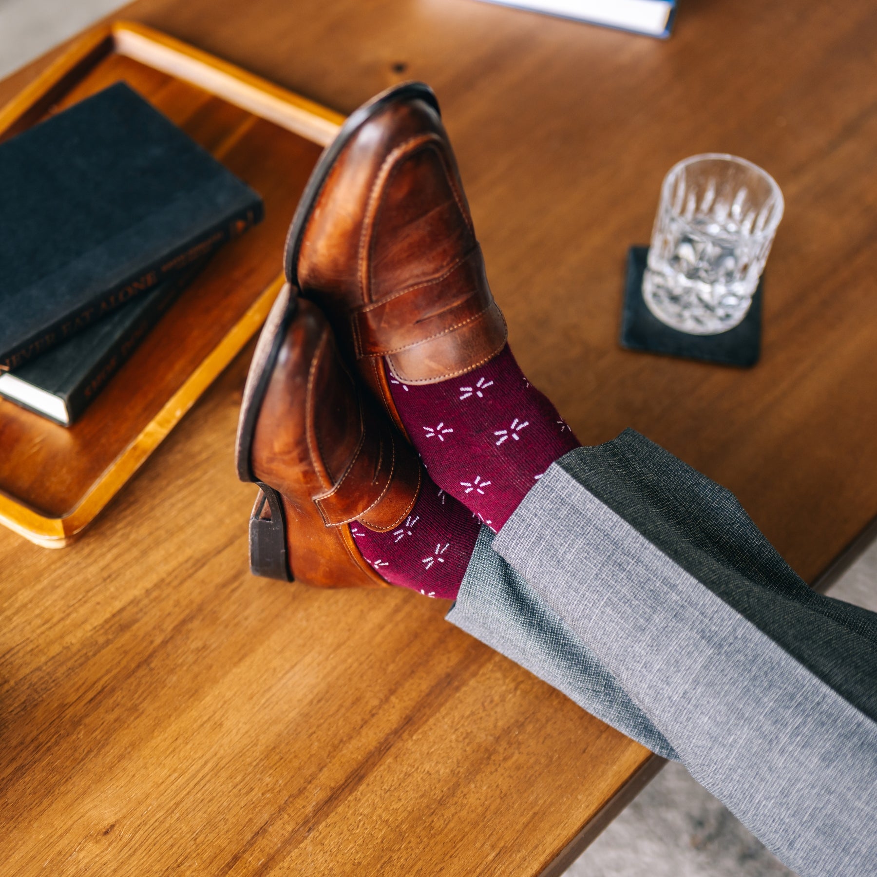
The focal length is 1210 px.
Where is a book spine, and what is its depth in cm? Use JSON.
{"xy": [127, 344], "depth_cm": 86.2}
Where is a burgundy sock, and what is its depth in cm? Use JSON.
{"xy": [485, 434], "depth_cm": 79.1}
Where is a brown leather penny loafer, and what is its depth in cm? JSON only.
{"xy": [395, 248], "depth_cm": 71.9}
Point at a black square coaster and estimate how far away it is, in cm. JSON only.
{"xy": [680, 341], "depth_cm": 90.8}
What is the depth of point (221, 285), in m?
0.906
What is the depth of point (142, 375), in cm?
87.0
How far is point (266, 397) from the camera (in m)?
0.675
